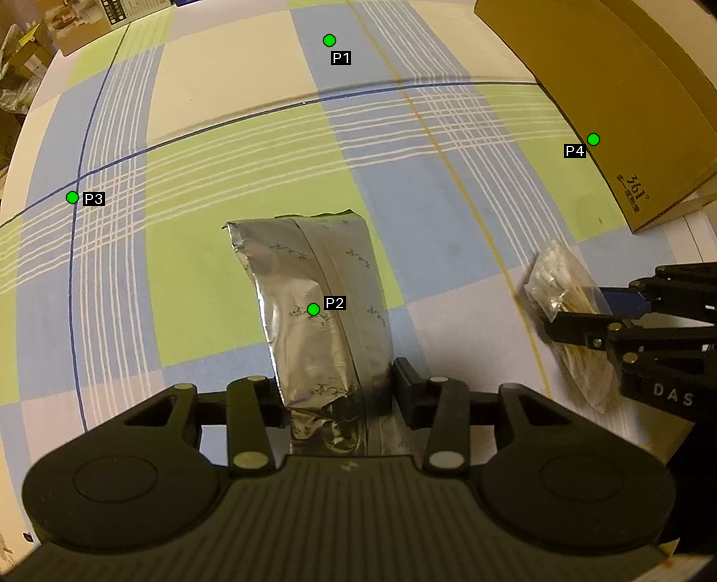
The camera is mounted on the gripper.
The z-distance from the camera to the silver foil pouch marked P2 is 11.7cm.
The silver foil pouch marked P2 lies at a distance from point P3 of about 25.9cm.
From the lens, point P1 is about 26.4cm away.
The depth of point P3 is 20.6cm.
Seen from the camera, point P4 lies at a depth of 22.3cm.
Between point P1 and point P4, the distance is 26.8cm.
